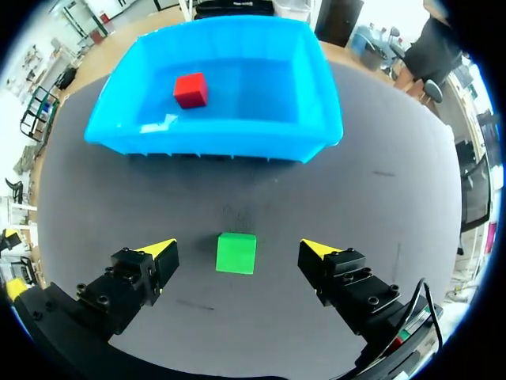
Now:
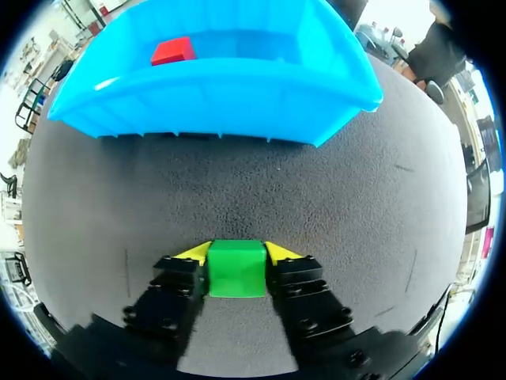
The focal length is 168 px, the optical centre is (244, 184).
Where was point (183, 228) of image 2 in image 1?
[205, 226]
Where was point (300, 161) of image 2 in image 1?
[292, 174]
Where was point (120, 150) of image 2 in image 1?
[147, 165]
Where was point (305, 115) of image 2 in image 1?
[292, 144]
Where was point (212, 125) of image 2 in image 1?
[226, 150]
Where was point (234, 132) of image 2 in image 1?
[242, 154]
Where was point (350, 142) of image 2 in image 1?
[334, 156]
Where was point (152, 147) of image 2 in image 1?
[177, 164]
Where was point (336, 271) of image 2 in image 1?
hidden
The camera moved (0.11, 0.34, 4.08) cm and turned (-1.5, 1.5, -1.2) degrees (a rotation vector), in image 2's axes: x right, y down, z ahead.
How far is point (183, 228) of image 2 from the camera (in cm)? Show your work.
Same point in image 1: (205, 226)
Lens distortion: small
With the camera's turn undone = (205, 226) rotated by (1.5, -1.5, 1.2) degrees = (200, 221)
Parallax in x = 200 - 183 = 17 px
Pixels from centre = 200 - 244 = -44 px
Depth = (focal length * move right - pixels from centre * move ahead) / parallax = (168 * 0.11 - (-44) * 4.08) / 17 = (18.48 - (-179.52)) / 17 = 198 / 17 = 11.6 cm
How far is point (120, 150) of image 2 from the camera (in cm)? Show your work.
Same point in image 1: (147, 165)
Lens distortion: too large to triangulate
Depth by eye ≈ 12.1 cm
